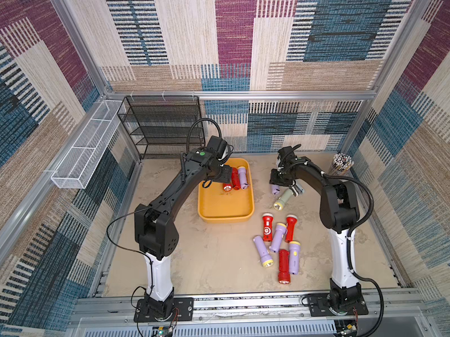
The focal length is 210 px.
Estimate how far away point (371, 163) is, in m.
1.020
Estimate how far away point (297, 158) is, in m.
0.807
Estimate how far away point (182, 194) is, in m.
0.557
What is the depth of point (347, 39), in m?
0.801
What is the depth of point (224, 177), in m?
0.791
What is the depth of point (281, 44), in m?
0.810
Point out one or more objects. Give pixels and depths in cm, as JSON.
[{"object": "purple flashlight", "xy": [260, 246], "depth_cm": 86.5}, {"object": "purple flashlight centre cluster", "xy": [280, 230], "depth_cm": 89.8}, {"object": "purple flashlight", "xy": [294, 246], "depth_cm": 84.4}, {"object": "red flashlight", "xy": [290, 220], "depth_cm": 92.6}, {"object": "black mesh shelf rack", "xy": [161, 126], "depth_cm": 111.4}, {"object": "red flashlight white logo", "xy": [267, 218], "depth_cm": 93.4}]
